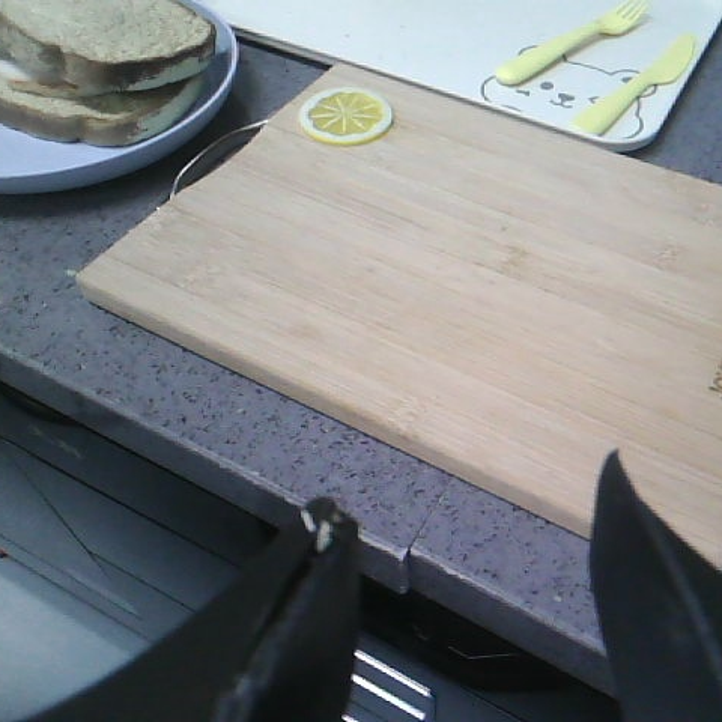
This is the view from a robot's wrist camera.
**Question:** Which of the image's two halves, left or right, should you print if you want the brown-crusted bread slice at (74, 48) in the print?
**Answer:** left

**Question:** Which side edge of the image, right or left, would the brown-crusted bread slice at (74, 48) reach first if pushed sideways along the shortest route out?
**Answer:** left

